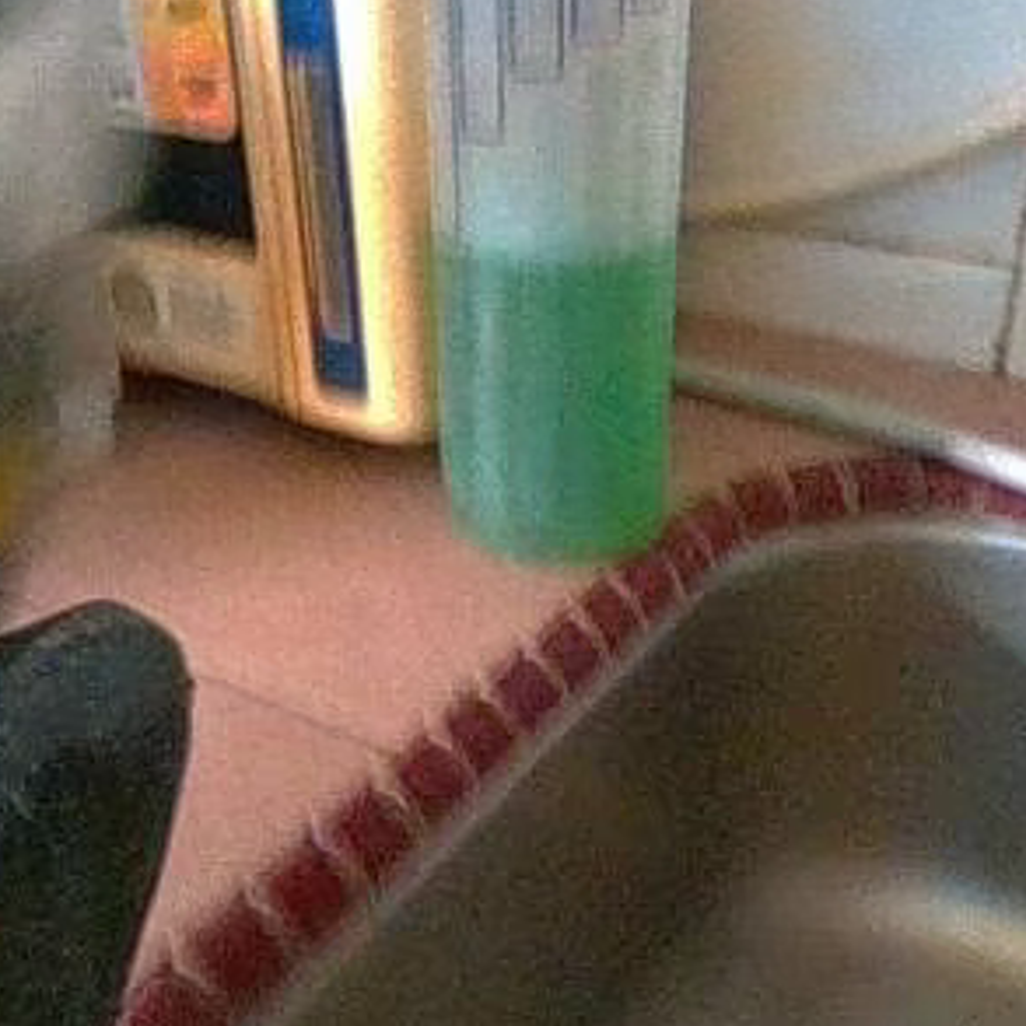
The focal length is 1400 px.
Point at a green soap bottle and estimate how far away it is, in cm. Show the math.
Location: (565, 173)
Edge pixels: (432, 159), (681, 159)
Size in pixels = 681 - 432 = 249 px
True size: about 5.7 cm
Depth = focal length * true size / size in pixels = 1400 * 5.7 / 249 = 32.0 cm
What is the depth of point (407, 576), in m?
0.360
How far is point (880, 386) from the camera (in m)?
0.457
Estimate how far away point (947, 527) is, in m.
0.399
